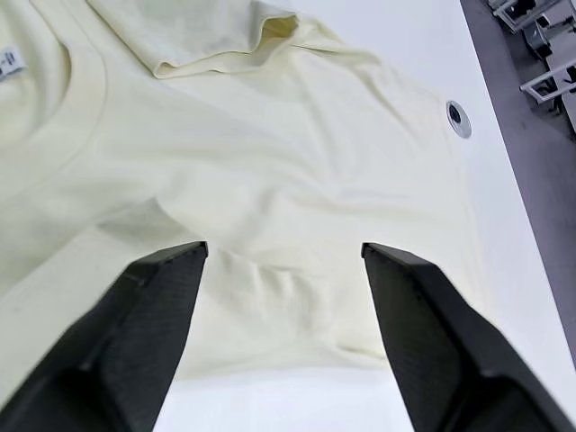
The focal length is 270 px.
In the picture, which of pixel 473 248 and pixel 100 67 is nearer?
pixel 100 67

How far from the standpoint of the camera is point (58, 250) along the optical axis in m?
0.128

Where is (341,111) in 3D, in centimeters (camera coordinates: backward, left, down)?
(-26.8, -5.3, -11.8)

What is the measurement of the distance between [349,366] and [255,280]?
90 mm

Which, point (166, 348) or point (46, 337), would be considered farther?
point (46, 337)

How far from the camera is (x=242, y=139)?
0.660 feet

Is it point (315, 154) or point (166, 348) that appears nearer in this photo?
point (166, 348)

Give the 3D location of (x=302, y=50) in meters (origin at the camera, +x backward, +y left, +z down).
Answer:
(-0.260, -0.015, -0.172)

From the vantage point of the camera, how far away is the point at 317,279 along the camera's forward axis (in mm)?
196

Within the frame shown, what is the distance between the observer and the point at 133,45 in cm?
17.6

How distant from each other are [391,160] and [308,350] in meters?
0.212

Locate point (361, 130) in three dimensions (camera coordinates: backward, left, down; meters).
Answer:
(-0.276, -0.075, -0.102)

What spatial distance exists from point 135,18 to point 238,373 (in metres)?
0.237

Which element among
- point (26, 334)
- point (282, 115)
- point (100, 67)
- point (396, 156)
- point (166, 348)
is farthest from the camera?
point (396, 156)

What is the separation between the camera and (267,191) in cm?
19.8

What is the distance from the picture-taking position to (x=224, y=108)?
20.1 centimetres

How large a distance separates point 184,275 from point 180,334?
18mm

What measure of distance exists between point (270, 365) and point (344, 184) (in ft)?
0.515

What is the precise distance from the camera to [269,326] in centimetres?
17.4

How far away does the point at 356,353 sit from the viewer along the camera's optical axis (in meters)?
0.195

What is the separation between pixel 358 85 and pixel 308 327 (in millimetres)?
256

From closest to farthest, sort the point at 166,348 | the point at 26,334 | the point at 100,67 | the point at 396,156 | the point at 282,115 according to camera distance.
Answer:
the point at 166,348
the point at 26,334
the point at 100,67
the point at 282,115
the point at 396,156

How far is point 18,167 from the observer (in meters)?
0.126
